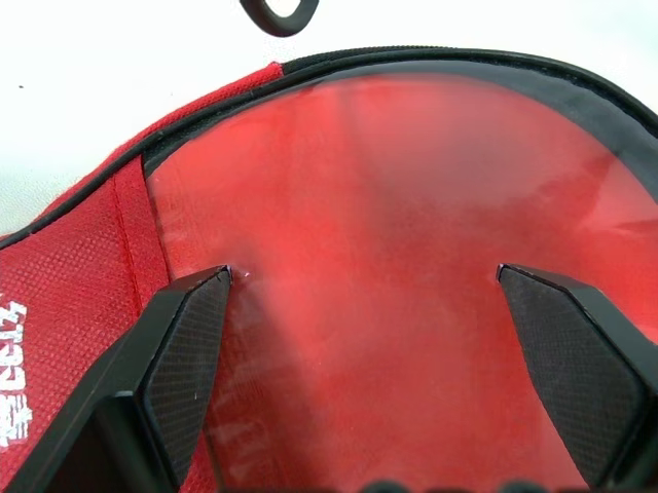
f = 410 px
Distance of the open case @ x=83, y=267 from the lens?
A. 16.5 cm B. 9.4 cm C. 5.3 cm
B

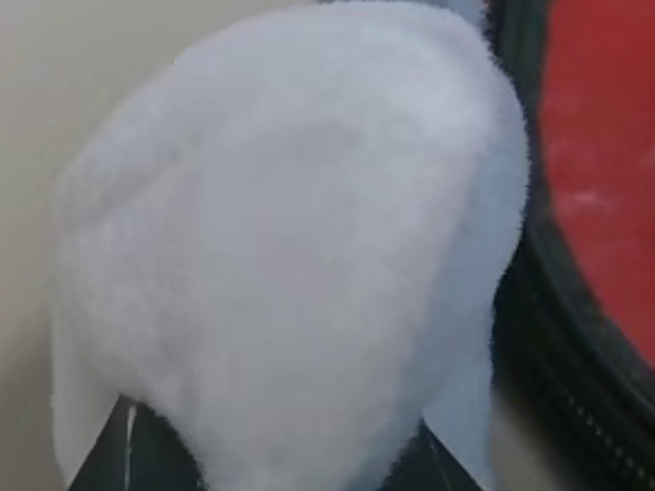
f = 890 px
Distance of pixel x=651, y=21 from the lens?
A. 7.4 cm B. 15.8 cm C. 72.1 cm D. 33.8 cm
B

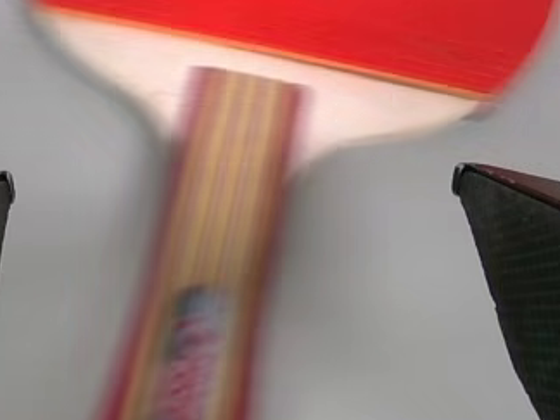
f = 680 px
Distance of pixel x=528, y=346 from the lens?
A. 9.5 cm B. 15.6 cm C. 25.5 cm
A

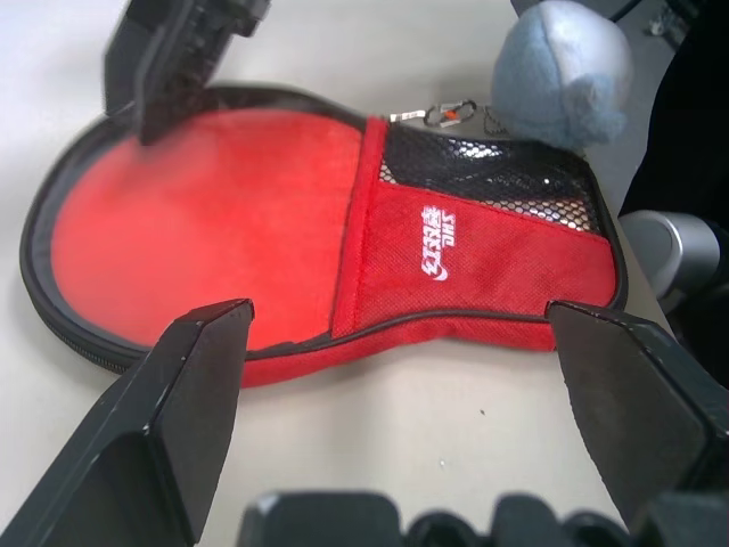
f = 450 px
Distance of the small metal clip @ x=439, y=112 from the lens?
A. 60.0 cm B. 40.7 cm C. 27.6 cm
C

